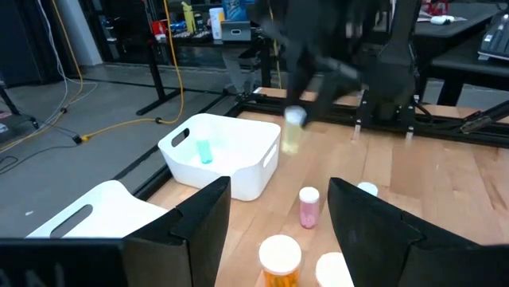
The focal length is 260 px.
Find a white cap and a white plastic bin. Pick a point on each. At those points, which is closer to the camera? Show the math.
White cap: pixel (280, 253), depth ≈ 28.0 cm
White plastic bin: pixel (244, 139), depth ≈ 52.6 cm
Comparison: 28.0 < 52.6
Closer to the camera: white cap
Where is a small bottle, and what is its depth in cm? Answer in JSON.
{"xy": [308, 194], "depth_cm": 35.8}
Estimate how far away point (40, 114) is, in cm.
311.7
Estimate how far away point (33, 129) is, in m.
2.778
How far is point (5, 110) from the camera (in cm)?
316.6
